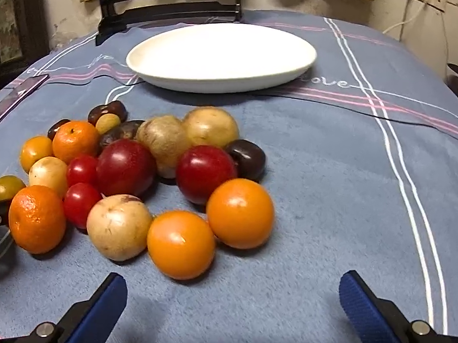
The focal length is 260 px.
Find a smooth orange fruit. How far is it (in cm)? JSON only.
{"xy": [241, 211], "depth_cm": 12.8}
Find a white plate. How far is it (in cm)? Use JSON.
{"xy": [212, 57], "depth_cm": 33.2}
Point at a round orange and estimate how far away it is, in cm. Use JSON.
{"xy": [37, 223], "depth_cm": 12.4}
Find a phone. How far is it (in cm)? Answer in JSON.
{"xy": [30, 84], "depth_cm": 33.8}
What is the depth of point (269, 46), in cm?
35.2
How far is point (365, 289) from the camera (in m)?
0.09
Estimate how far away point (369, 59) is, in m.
0.35
